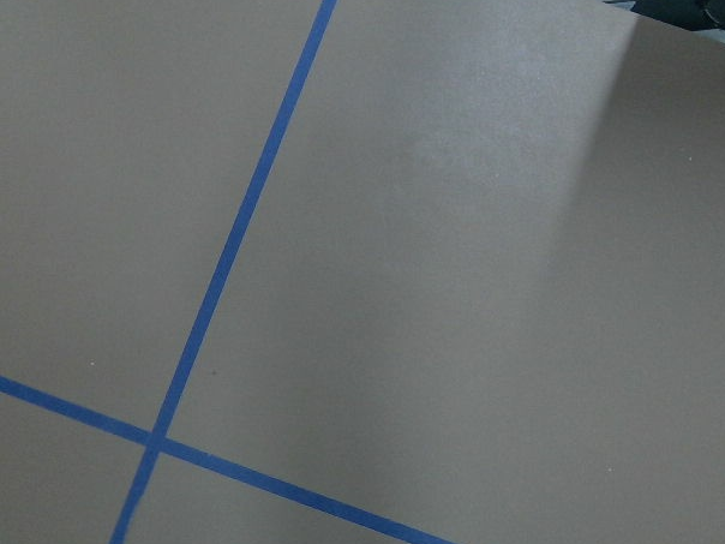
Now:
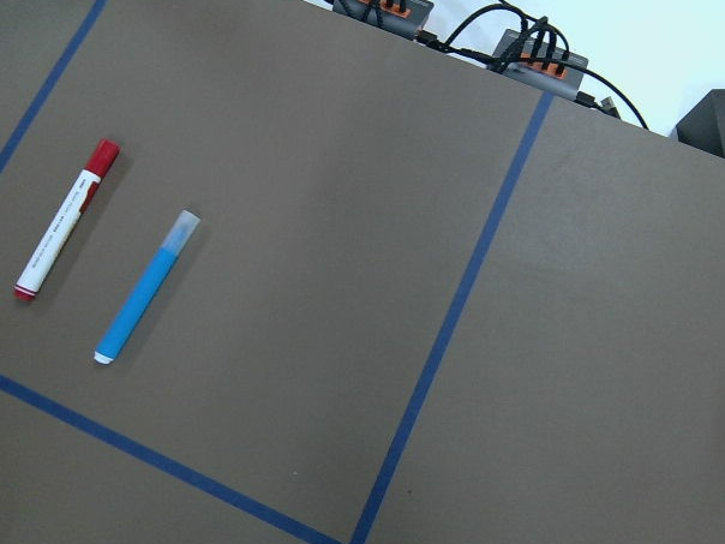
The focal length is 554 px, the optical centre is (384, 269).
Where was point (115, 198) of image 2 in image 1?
out of view
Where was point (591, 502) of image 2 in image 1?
[404, 368]
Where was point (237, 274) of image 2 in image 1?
[14, 158]
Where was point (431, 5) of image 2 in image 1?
out of view
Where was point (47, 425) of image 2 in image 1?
out of view
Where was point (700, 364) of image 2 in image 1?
[521, 217]
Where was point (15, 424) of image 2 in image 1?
out of view
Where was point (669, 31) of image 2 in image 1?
out of view
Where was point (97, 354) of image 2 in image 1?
out of view
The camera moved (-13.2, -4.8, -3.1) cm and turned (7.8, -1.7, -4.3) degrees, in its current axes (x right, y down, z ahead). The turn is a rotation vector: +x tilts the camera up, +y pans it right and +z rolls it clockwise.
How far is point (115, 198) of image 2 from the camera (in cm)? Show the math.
Match in image 1: out of view, so can't triangulate
Depth by eye ≈ 46.0 cm
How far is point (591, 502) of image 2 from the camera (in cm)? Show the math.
Match in image 1: (404, 368)
Lens distortion: small
Without the rotation = (404, 368) rotated by (-7.8, 1.7, 4.3) degrees = (411, 450)
Disparity in x = 411 − 591 = -180 px
Pixels from centre = 411 − 384 = 27 px
Depth = (focal length × move right − pixels from centre × move ahead) ÷ disparity = (554 × (-13.2) − 27 × (-3.1)) ÷ (-180) = (-7312.8 − (-83.7)) ÷ (-180) = -7229.1 ÷ (-180) = 40.2 cm
